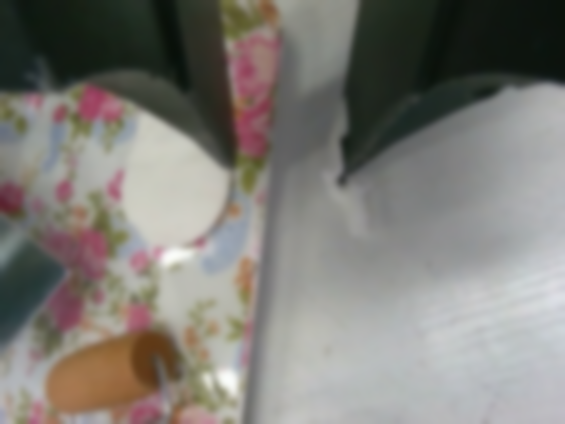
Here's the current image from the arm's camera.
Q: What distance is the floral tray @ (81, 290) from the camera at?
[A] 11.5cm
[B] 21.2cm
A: B
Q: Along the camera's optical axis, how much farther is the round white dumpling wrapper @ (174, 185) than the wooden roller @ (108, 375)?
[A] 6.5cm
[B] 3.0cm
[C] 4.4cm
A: B
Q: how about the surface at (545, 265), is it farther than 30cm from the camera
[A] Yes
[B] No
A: B
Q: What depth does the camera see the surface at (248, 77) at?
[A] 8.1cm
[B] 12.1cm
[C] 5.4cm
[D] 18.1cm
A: D
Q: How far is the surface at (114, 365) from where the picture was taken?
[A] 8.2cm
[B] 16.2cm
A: B
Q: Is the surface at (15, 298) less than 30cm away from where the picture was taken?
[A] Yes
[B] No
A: A
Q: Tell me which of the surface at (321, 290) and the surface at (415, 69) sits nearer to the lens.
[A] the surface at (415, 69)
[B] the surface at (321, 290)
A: A
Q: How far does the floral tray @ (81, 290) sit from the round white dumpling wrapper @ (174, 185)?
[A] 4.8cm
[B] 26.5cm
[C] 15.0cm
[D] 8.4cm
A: D
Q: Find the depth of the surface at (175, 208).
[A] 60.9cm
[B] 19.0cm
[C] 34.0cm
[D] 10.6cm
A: B
